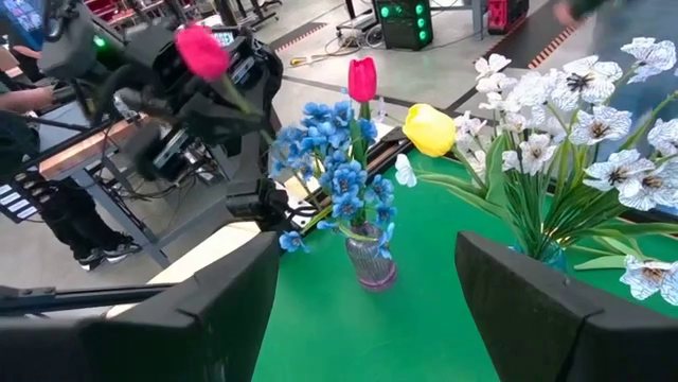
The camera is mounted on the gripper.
**Question:** Cropping away the half of the image without the red tulip @ x=203, y=54, which half would be kept, left or right?
**Answer:** Left.

**Question:** Would turning the camera to the left make the red tulip @ x=203, y=54 drift toward the edge of the frame?
**Answer:** No.

**Question:** To carry something from the purple vase @ x=375, y=268 over to the blue vase @ x=556, y=256, which direction in the camera image does the arm travel, right or left?
**Answer:** Right.

**Question:** Which side edge, right or left, could the blue vase @ x=556, y=256 reach with the shorter sideways trip?
**Answer:** Right.

**Question:** Using a heat-style depth colormap where near is light and far is dark, would the yellow tulip @ x=429, y=128 or the purple vase @ x=375, y=268 be the lighter patch? Answer the purple vase @ x=375, y=268 or the yellow tulip @ x=429, y=128.
**Answer:** The yellow tulip.

